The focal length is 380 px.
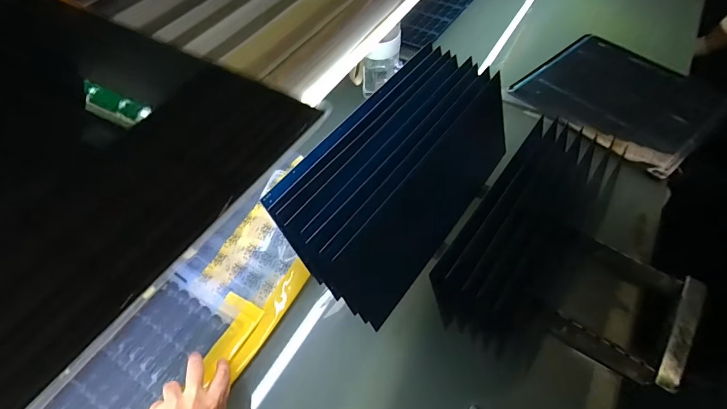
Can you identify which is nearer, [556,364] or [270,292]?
[556,364]

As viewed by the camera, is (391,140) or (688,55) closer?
(391,140)

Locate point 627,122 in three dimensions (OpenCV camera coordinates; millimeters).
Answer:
(535, -166, 766)

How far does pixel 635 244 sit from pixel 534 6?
3.356 ft

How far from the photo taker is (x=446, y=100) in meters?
0.553

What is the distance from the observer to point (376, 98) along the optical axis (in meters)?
0.567

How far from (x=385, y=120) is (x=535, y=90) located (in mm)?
431

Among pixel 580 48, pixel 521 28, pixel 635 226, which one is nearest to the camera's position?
pixel 635 226

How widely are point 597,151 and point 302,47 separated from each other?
16.02 inches

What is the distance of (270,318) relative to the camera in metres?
0.560

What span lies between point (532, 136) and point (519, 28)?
100.9cm

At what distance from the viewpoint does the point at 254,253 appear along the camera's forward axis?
61.6 centimetres

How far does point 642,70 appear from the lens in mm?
818

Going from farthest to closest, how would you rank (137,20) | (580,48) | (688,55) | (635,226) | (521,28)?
(521,28) > (580,48) > (688,55) > (635,226) > (137,20)

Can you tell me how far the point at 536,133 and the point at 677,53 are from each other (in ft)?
1.706

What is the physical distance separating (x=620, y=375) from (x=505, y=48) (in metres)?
1.118

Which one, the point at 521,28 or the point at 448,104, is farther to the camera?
the point at 521,28

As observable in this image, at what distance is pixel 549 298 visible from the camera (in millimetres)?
543

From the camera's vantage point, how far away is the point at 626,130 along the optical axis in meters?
0.743

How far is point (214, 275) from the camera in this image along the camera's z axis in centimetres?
60.4

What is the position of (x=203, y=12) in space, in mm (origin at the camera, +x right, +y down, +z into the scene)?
(-213, -255, 502)

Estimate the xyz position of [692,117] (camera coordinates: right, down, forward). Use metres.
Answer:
(0.622, -0.164, 0.715)

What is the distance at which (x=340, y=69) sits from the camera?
0.488m
